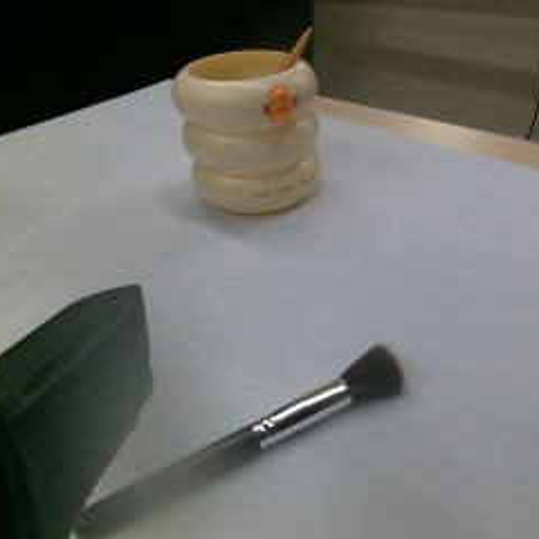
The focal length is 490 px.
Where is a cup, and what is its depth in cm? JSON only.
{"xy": [243, 104], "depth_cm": 31.2}
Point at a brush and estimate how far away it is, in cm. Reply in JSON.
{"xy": [369, 380], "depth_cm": 22.6}
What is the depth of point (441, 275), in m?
0.305
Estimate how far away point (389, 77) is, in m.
1.635
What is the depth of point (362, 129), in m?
0.495
